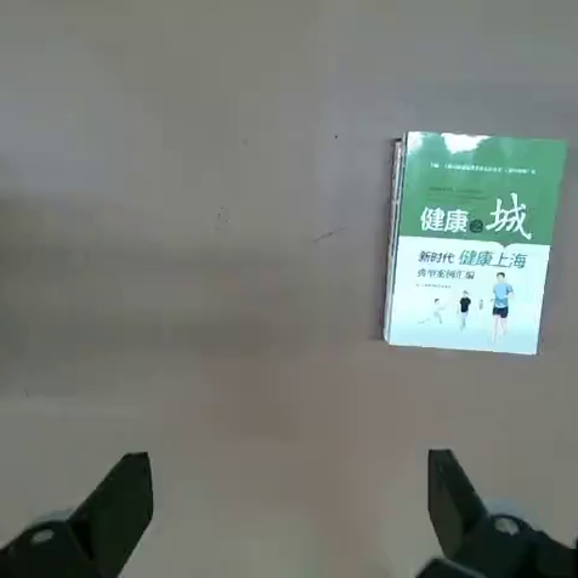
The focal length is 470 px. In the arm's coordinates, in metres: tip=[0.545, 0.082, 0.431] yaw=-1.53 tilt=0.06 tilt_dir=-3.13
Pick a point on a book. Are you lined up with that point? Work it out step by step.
Book: at (472, 196)
Going straight down, the gripper lands at: (314, 272)
Offset right in the picture ~ 0.175 m
Offset up in the picture ~ 0.090 m
Picture right, in the arm's axes = (cos(yaw), sin(yaw)) = (cos(-1.53), sin(-1.53)) = (0.041, -0.999)
Picture up, in the arm's axes = (-sin(yaw), cos(yaw)) = (0.999, 0.041)
Move = offset right * picture right + offset up * picture up = 0.175 * (0.041, -0.999) + 0.090 * (0.999, 0.041) = (0.097, -0.171) m
Goal = tip + move = (0.545, 0.082) + (0.097, -0.171) = (0.642, -0.089) m
Length of the move = sqrt(0.097**2 + (-0.171)**2) = 0.197 m
Lined up (within 0.02 m)? 0.197 >= 0.02, so no
